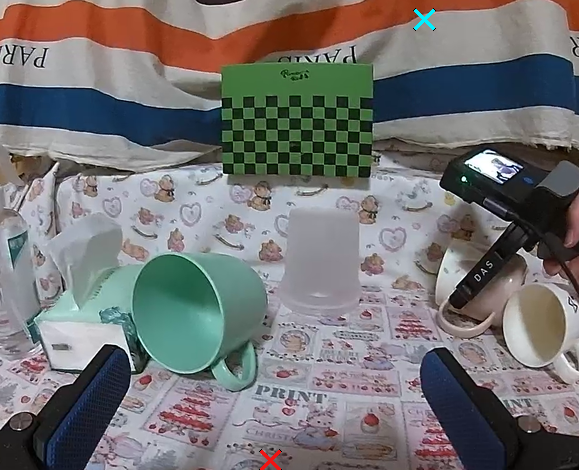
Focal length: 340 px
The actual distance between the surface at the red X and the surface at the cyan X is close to 502 mm.
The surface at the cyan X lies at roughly 366 mm from the camera.
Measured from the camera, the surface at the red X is 176 mm away.
